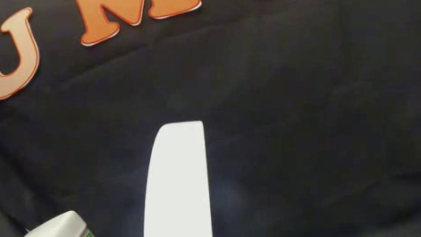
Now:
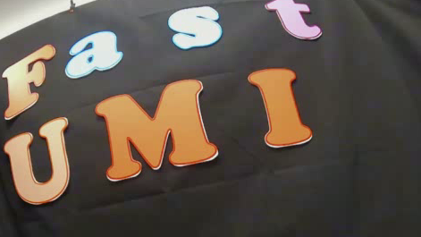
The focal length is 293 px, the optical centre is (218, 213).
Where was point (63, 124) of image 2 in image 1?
[27, 13]
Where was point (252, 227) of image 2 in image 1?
[250, 73]
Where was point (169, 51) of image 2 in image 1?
out of view
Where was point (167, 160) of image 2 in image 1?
[147, 15]
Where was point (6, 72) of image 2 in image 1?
out of view
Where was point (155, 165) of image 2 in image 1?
[134, 22]
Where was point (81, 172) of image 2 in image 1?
[52, 48]
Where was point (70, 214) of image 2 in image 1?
[44, 94]
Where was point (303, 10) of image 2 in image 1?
out of view
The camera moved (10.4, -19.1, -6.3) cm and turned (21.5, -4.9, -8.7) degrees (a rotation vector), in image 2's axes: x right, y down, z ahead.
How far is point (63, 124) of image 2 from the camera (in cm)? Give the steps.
Match in image 1: (27, 13)
Lens distortion: too large to triangulate
Estimated depth ≈ 93.8 cm
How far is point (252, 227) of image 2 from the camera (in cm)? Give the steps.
Match in image 1: (250, 73)
Lens distortion: too large to triangulate
Estimated depth ≈ 95.0 cm
